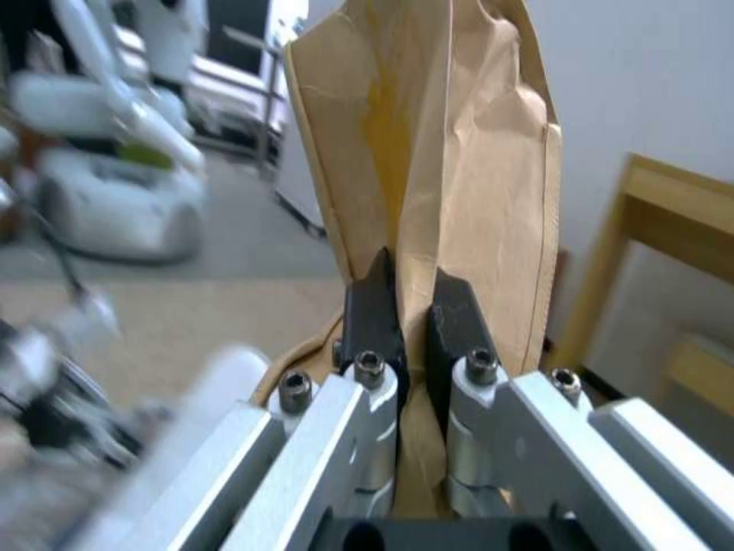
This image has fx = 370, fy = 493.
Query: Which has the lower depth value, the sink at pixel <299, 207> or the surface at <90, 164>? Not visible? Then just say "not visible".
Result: not visible
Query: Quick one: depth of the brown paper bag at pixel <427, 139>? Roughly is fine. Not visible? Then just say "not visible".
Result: 0.12 m
